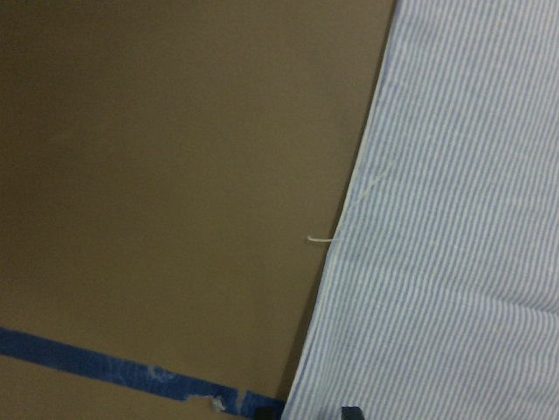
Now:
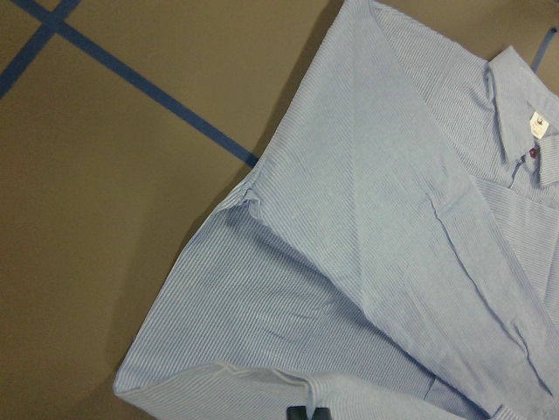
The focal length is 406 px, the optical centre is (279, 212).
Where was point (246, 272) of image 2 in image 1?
out of view
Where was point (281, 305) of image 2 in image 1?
out of view
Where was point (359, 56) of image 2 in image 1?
out of view
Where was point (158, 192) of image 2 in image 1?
out of view
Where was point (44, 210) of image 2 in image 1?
out of view
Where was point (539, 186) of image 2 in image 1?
out of view
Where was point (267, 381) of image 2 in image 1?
out of view
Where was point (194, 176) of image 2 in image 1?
out of view
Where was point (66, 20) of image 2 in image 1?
out of view
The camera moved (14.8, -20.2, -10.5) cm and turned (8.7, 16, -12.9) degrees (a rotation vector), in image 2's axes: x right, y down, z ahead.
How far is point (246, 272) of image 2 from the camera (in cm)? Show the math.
Same point in image 1: out of view, so can't triangulate
Estimated depth ≈ 32.7 cm
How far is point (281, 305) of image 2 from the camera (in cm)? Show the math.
Same point in image 1: out of view, so can't triangulate
Estimated depth ≈ 33.7 cm
